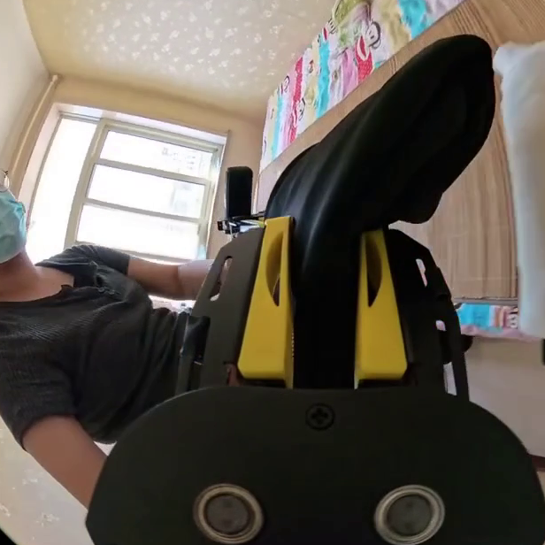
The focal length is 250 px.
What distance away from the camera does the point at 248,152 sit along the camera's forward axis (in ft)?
6.743

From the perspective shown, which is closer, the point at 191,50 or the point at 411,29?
the point at 411,29

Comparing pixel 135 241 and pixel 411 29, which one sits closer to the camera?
pixel 411 29

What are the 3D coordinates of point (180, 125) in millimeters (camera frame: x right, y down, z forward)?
(-854, -1225, 1869)

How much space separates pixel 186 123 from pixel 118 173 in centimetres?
76.1

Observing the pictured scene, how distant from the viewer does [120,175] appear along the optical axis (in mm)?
1947

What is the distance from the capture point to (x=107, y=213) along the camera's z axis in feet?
6.401

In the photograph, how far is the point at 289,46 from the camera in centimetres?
107.3

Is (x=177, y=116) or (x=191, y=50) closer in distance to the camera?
(x=191, y=50)

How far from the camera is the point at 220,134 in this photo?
1954 millimetres

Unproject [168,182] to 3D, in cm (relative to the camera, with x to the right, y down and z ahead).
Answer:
(-96.6, -76.4, 207.8)

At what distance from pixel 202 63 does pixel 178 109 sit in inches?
23.40

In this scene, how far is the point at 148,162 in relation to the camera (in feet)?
6.580

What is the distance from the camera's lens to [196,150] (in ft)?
6.895

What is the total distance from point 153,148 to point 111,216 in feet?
2.348

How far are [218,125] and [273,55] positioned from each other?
90.7cm

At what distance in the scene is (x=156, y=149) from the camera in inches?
78.87
